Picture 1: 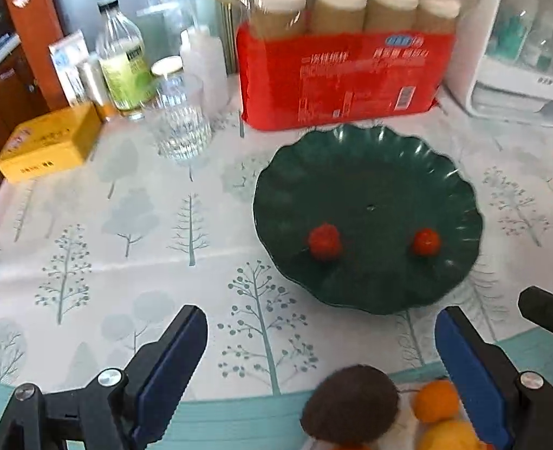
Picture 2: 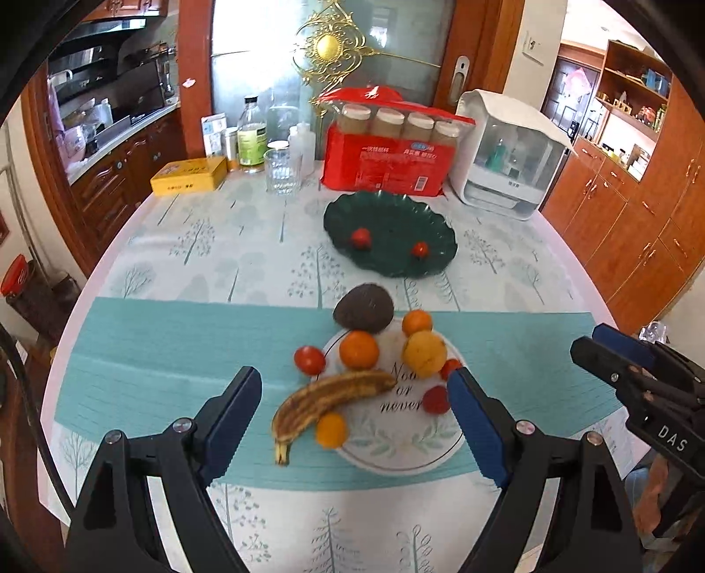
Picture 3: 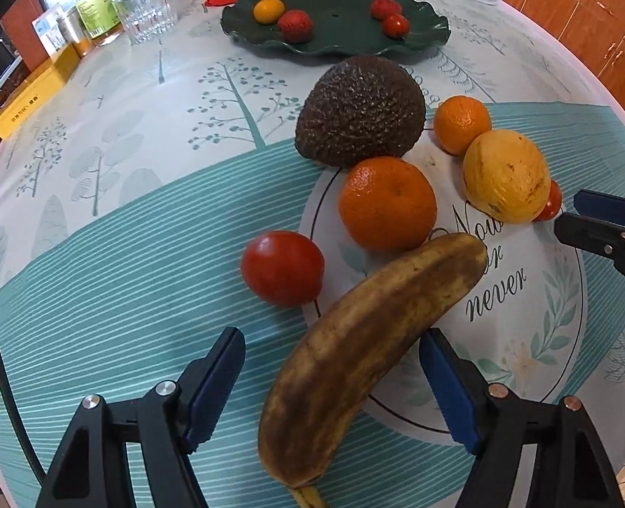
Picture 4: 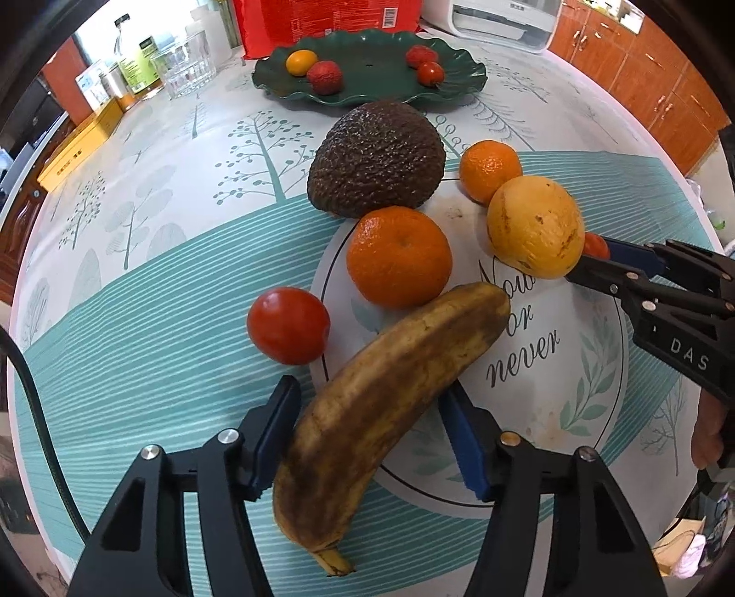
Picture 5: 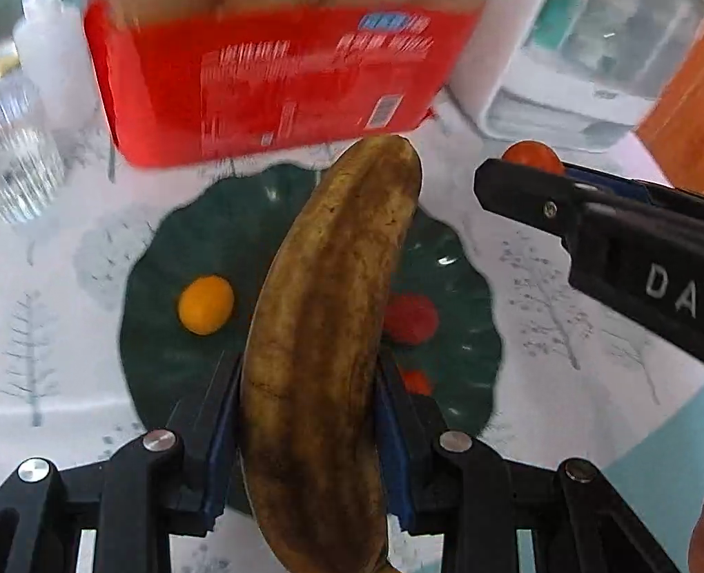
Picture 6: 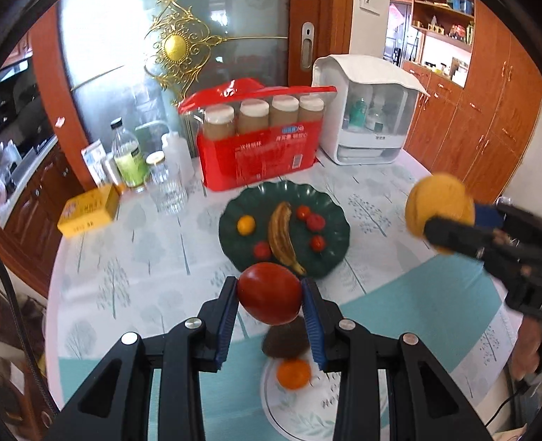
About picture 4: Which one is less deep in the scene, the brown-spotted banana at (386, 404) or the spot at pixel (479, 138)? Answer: The brown-spotted banana at (386, 404)
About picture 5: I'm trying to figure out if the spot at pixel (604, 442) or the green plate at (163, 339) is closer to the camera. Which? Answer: The green plate at (163, 339)
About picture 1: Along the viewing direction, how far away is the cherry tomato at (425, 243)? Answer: Approximately 11.5 inches
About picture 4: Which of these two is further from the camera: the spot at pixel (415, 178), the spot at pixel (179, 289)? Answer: The spot at pixel (179, 289)
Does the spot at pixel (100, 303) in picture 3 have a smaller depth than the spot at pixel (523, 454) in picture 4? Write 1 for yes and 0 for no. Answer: 0
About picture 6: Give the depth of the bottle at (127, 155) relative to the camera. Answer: Approximately 16.1 inches
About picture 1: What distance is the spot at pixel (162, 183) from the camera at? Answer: Approximately 15.6 inches
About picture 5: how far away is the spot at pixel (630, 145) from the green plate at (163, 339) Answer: Approximately 25.3 inches
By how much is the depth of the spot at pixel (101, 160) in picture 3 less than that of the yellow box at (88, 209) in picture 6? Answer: 8.4 inches
